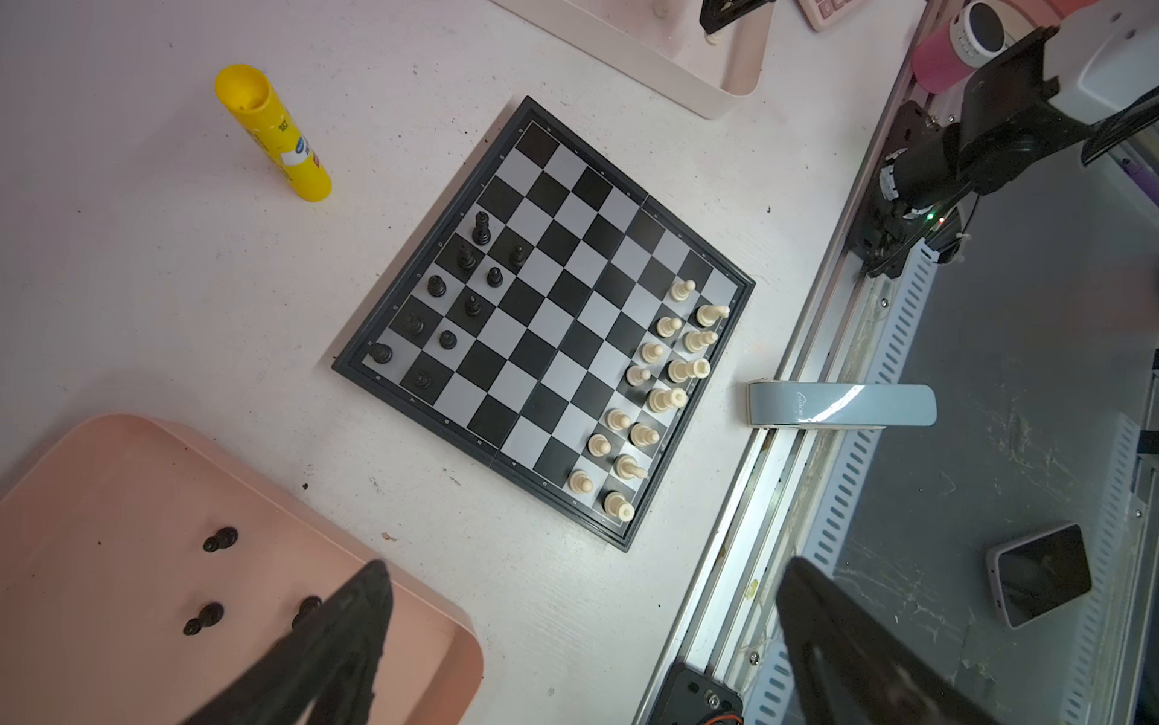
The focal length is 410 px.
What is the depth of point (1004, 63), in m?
0.322
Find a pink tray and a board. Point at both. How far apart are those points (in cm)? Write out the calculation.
Pink tray: at (110, 517), depth ≈ 24.9 cm
Board: at (517, 394), depth ≈ 30.4 cm
Gap across the image ≈ 25.1 cm
Depth gap = 30.4 - 24.9 = 5.5 cm
Straight-line distance = √(gap across the image² + depth gap²) = √(25.1² + 5.5²) = 25.7 cm
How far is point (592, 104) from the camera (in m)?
0.369
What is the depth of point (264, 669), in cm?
6.6
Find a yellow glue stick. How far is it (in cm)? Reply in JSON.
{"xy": [247, 94], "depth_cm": 21.4}
